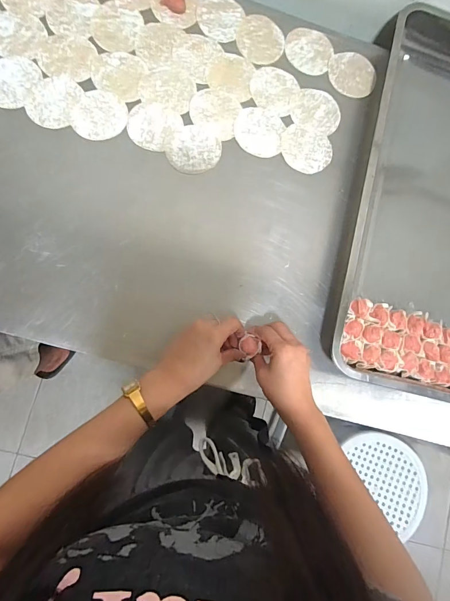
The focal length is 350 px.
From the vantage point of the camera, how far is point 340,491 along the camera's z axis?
1.144 feet

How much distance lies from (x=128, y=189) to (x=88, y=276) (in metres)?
0.137

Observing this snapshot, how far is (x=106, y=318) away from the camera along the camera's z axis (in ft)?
1.552

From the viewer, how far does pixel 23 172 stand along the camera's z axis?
1.585ft

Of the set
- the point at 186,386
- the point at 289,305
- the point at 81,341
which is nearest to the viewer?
the point at 186,386

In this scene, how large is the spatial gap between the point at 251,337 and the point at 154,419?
16.5cm

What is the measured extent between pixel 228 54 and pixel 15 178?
1.216 ft

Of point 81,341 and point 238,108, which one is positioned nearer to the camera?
point 81,341

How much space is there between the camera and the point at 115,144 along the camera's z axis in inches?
19.85

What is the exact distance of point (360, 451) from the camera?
837 millimetres

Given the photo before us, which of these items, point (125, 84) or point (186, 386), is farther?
point (125, 84)

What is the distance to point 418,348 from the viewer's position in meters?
0.492

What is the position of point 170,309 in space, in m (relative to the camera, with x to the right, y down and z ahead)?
(-0.075, 0.013, 0.481)

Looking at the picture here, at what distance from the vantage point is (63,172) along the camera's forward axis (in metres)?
0.490

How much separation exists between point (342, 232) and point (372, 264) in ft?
0.217

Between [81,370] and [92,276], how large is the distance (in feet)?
2.771

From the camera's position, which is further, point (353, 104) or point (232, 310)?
point (353, 104)

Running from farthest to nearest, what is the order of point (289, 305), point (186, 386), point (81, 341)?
point (289, 305) → point (81, 341) → point (186, 386)

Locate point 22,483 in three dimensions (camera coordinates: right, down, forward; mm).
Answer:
(-174, 156, 296)

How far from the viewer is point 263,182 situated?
0.522 metres

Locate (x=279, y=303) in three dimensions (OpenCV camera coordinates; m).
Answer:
(0.081, 0.004, 0.513)

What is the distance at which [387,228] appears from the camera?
558 mm

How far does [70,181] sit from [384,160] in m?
0.480
